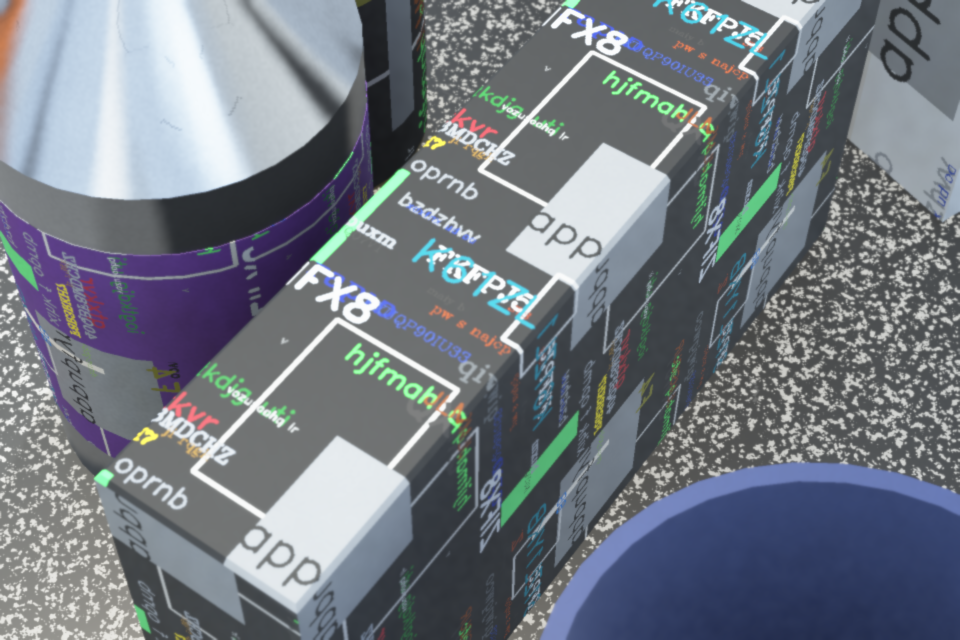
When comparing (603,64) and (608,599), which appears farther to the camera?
(603,64)

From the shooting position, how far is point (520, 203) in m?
0.276

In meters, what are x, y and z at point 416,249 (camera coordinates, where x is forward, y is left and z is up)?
(0.270, 0.010, 0.011)

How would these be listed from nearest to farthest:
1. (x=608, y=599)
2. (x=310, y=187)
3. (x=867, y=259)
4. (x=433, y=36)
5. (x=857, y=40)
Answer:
(x=608, y=599)
(x=310, y=187)
(x=857, y=40)
(x=867, y=259)
(x=433, y=36)

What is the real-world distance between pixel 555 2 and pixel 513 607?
0.171 meters

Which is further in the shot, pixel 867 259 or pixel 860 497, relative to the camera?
pixel 867 259

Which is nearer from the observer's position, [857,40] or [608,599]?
[608,599]

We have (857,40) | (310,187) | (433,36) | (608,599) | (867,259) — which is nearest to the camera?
(608,599)

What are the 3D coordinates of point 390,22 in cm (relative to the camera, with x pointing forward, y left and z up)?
(35.8, 1.8, 6.0)

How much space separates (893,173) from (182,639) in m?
0.203

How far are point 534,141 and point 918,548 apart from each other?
88 mm

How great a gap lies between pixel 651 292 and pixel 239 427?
0.083 m

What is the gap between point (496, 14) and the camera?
431mm

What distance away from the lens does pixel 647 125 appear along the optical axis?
286 millimetres

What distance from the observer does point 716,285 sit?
335 millimetres

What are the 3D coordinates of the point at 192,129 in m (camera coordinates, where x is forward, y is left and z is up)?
(0.269, 0.043, 0.029)

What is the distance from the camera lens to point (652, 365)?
32.4 centimetres

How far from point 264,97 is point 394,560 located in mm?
74

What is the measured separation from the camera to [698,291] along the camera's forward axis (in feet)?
1.069

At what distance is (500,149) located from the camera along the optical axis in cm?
28.3

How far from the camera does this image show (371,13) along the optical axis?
35.2 centimetres

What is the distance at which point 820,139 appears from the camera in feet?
1.143

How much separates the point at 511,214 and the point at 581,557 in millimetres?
92
